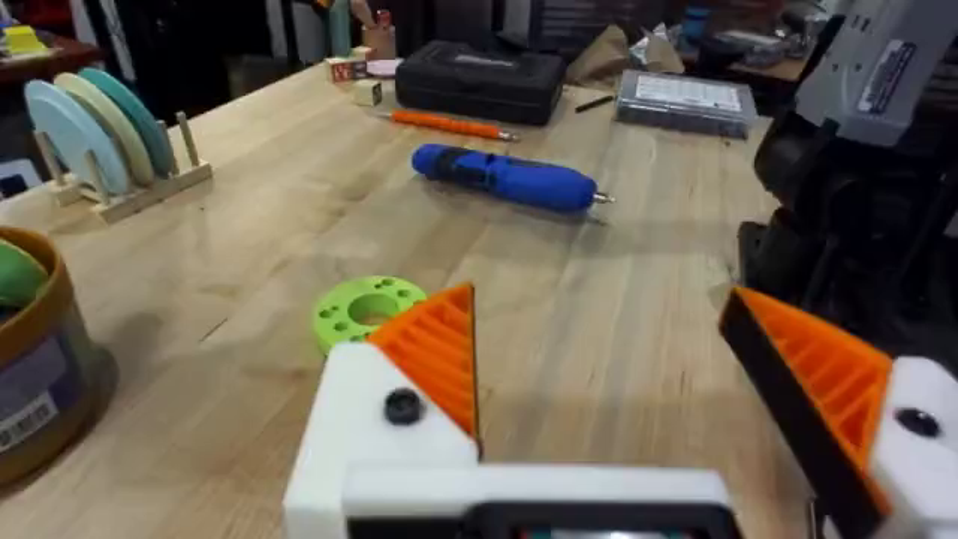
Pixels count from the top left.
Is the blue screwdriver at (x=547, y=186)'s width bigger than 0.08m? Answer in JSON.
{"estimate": false}
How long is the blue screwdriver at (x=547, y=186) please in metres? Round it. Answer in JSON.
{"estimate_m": 0.23}
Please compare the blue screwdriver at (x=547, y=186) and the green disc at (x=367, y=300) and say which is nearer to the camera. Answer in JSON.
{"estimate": "green disc"}
